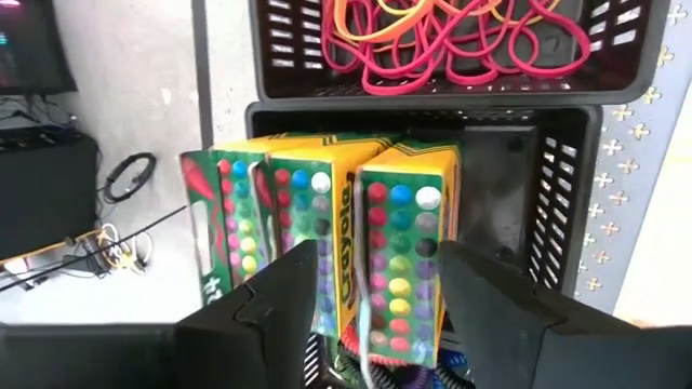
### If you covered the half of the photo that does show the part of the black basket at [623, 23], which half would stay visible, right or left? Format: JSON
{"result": "left"}

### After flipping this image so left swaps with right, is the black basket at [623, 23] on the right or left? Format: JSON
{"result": "left"}

